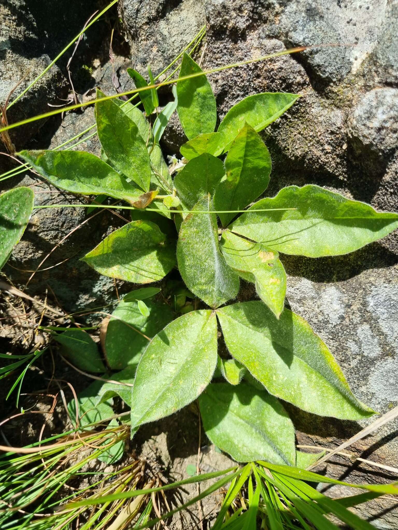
> Ignore everything else; how wide is the hairy green leaf located at (289, 360)?
a. 14 centimeters
b. 7 centimeters
c. 2 centimeters
d. 3 centimeters
d
> The hairy green leaf located at (289, 360): how long?
a. 2 centimeters
b. 1 centimeter
c. 4 centimeters
d. 8 centimeters
d
> what depth is the hairy green leaf located at (289, 360) at
a. 21 centimeters
b. 33 centimeters
c. 13 centimeters
d. 8 centimeters
a
